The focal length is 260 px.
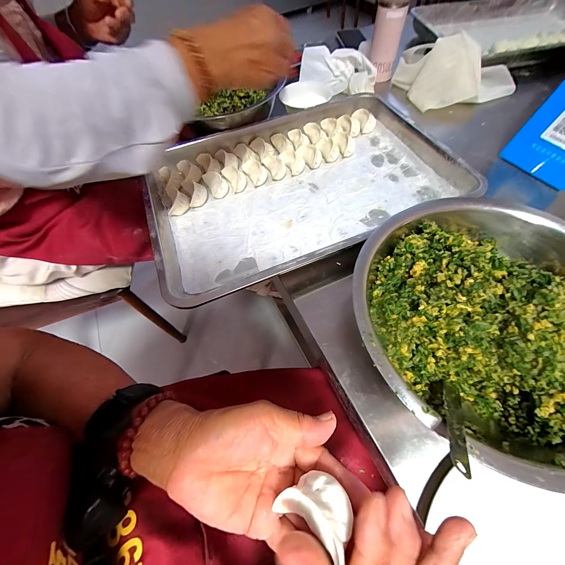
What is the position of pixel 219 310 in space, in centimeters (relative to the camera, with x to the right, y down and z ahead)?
(-24.5, 10.8, 100.1)

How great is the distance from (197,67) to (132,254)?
370 mm

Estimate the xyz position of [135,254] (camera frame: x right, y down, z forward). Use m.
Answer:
(-0.301, -0.059, 0.527)

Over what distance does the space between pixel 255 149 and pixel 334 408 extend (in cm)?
48.4

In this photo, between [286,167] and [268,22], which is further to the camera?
[286,167]

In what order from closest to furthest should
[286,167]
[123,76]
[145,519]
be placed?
[145,519] → [123,76] → [286,167]

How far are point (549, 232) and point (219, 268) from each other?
0.418m

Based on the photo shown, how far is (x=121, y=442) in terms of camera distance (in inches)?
7.68

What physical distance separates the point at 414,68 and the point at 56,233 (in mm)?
810

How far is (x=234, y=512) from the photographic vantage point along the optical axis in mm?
181

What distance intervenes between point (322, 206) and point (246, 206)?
0.131 m

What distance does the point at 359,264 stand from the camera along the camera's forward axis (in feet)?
0.914

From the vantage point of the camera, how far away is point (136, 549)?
195mm

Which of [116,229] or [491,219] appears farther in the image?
[116,229]

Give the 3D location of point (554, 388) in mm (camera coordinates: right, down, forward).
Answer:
(233, 90, 215)

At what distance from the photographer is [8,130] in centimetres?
22.4

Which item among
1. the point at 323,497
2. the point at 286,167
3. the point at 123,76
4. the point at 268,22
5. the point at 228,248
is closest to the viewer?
the point at 323,497

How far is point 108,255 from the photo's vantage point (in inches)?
19.99

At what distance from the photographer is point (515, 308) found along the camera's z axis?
22.3 cm

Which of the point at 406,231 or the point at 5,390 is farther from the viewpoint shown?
the point at 406,231

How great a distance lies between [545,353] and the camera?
0.212 meters

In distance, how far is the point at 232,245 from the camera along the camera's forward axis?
406mm

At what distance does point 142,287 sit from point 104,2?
33.92 inches
